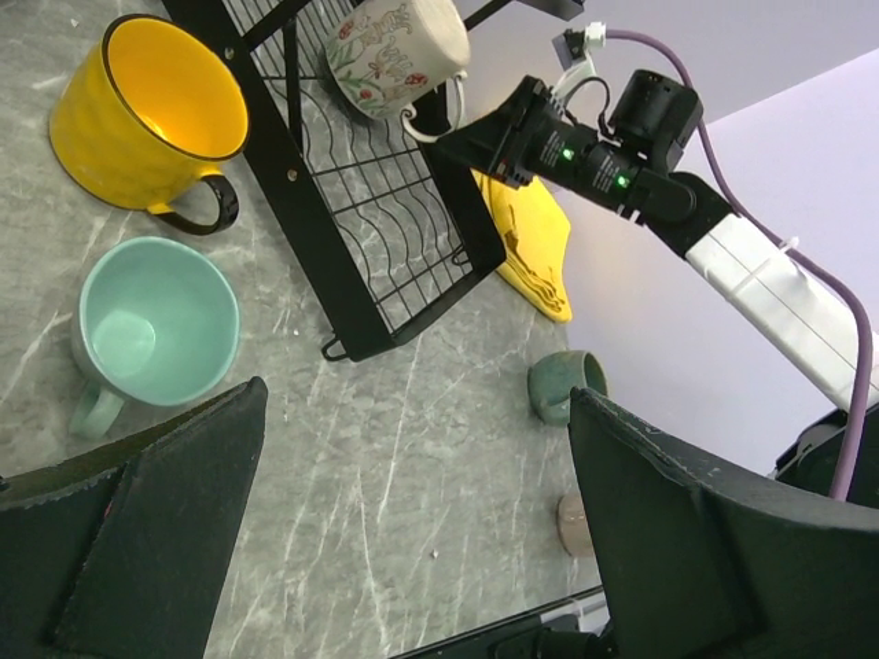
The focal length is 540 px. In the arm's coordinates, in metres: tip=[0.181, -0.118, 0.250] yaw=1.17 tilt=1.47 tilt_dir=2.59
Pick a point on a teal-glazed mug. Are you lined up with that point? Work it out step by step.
Teal-glazed mug: at (154, 335)
Where the gripper would land if it went straight down: (46, 497)
Error right in the picture ≈ 0.025 m
Error up in the picture ≈ 0.103 m
Picture right, in the arm's axes = (cos(yaw), sin(yaw)) = (cos(1.17), sin(1.17)) = (0.390, 0.921)
Picture up, in the arm's axes = (-sin(yaw), cos(yaw)) = (-0.921, 0.390)
Move = error right × picture right + error up × picture up = 0.025 × (0.390, 0.921) + 0.103 × (-0.921, 0.390) = (-0.085, 0.063) m
Goal = tip + move = (0.181, -0.118) + (-0.085, 0.063) = (0.096, -0.055) m
Distance to move = √((-0.085)² + 0.063²) = 0.106 m
Lined up (within 0.02 m)? 0.106 ≥ 0.02, so no
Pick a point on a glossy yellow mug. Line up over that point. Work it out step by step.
Glossy yellow mug: at (184, 124)
Where the gripper would land if it went straight down: (46, 497)
Error right in the picture ≈ -0.011 m (as if seen from straight overhead; perspective puts the point's pixel right of the landing spot)
Error up in the picture ≈ 0.241 m
Picture right, in the arm's axes = (cos(yaw), sin(yaw)) = (cos(1.17), sin(1.17)) = (0.390, 0.921)
Picture up, in the arm's axes = (-sin(yaw), cos(yaw)) = (-0.921, 0.390)
Move = error right × picture right + error up × picture up = -0.011 × (0.390, 0.921) + 0.241 × (-0.921, 0.390) = (-0.226, 0.084) m
Goal = tip + move = (0.181, -0.118) + (-0.226, 0.084) = (-0.045, -0.034) m
Distance to move = √((-0.226)² + 0.084²) = 0.241 m
Lined up to begin with (within 0.02 m)? 0.241 ≥ 0.02, so no
